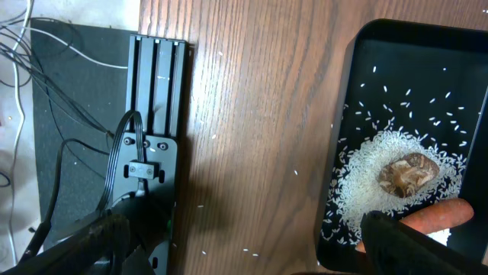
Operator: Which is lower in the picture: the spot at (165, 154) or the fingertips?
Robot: the fingertips
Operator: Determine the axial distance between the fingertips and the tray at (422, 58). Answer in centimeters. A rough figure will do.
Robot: 21 cm
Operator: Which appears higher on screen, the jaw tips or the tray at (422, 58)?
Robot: the tray at (422, 58)
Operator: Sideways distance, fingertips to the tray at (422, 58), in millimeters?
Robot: 195 mm right
